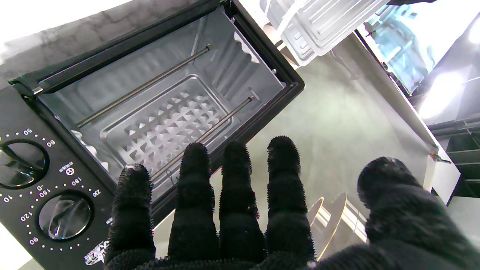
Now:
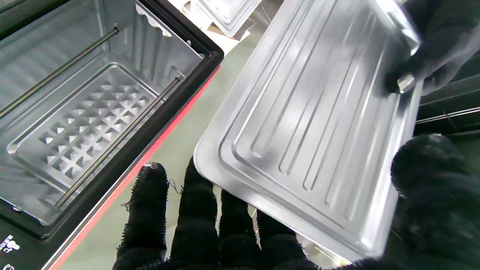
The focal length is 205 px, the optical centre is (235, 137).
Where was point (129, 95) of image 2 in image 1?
[200, 105]
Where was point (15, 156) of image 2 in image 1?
[104, 141]
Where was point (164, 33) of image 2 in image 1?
[253, 60]
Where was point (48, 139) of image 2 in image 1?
[131, 131]
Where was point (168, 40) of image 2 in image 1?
[254, 65]
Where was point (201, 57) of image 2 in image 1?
[283, 85]
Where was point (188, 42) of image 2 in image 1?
[274, 70]
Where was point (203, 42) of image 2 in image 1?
[288, 73]
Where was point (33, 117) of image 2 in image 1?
[125, 111]
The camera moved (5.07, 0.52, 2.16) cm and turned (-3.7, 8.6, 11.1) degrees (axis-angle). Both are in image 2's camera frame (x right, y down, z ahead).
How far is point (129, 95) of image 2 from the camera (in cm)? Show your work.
In image 1: (200, 105)
Lens distortion: small
With the camera's turn undone = (200, 105) rotated by (3.7, -8.6, -11.1) degrees = (160, 101)
Disparity in x = 160 − 129 = 31 px
Pixels from centre = 160 − 235 = -75 px
Depth = (focal length × move right − pixels from centre × move ahead) ÷ disparity = (205 × 5.07 − (-75) × 2.16) ÷ 31 = (1039.35 − (-162)) ÷ 31 = 1201.35 ÷ 31 = 38.8 cm
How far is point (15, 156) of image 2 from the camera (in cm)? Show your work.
In image 1: (104, 141)
Lens distortion: too large to triangulate
Estimated depth ≈ 29.4 cm
